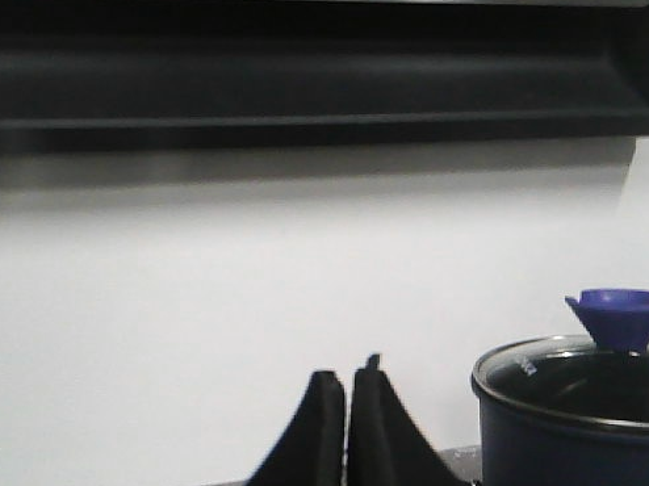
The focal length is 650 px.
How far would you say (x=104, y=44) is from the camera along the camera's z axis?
1.696 feet

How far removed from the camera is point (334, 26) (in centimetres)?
55.7

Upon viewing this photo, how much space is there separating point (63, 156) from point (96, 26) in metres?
0.11

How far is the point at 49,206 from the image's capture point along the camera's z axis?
21.43 inches

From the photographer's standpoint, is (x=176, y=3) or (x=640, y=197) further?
(x=640, y=197)

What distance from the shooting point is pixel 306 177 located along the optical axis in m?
0.59

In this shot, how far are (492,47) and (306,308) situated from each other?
0.29m

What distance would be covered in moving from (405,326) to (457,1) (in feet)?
0.97

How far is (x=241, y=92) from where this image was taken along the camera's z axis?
530 mm

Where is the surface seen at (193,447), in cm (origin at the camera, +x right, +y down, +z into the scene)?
(-11.5, 18.1, 58.5)

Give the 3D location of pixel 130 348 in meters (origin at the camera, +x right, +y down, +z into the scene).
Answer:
(-0.166, 0.090, 0.566)

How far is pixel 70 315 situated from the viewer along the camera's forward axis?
553 millimetres

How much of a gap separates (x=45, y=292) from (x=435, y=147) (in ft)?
1.20

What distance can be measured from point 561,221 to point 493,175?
88 mm

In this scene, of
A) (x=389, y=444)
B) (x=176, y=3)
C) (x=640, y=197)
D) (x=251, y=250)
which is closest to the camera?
(x=389, y=444)

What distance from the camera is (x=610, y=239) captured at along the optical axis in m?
0.66

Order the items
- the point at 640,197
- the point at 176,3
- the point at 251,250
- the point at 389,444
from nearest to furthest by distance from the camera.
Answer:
the point at 389,444, the point at 176,3, the point at 251,250, the point at 640,197

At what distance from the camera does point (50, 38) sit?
50.8 centimetres

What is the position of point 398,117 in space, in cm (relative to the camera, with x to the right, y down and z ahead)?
(6.2, -10.5, 53.8)

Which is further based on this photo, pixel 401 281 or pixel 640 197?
pixel 640 197

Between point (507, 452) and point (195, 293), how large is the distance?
31.8 centimetres

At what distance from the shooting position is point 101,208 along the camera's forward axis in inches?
21.78

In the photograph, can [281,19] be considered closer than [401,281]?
Yes
